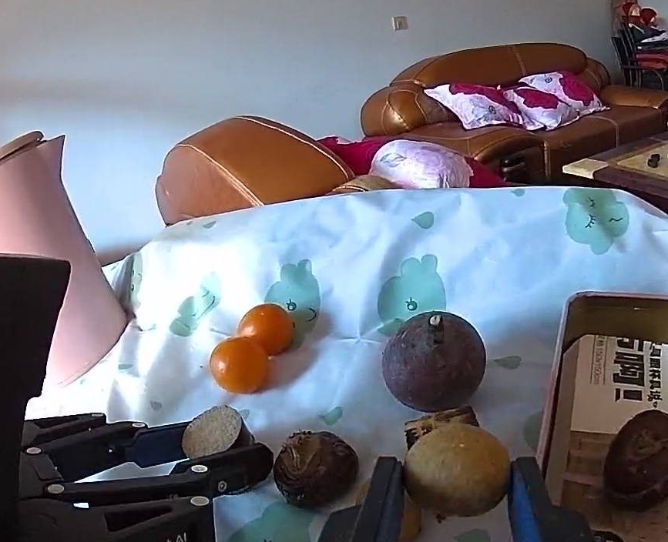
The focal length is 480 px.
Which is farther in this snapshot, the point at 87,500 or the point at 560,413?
the point at 560,413

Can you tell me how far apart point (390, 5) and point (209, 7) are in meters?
1.066

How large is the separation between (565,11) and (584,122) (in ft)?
5.118

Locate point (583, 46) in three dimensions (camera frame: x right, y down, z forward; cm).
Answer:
(192.3, -199.5, 327.1)

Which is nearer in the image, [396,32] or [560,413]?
[560,413]

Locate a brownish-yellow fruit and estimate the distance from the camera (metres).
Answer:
(457, 469), 0.102 metres

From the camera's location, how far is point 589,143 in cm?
220.7

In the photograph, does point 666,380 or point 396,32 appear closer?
point 666,380

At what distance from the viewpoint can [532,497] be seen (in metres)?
0.084

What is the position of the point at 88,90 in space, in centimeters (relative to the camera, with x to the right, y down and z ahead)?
(-121.6, -88.6, 193.8)

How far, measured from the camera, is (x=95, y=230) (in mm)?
2141

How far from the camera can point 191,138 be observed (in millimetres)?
1421

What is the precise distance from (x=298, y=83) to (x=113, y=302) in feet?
7.402

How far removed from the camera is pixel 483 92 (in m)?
2.282

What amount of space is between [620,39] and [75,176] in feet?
13.066

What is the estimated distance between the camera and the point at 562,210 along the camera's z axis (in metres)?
0.258

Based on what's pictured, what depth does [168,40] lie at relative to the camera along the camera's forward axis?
205.3cm

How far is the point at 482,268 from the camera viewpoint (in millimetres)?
273
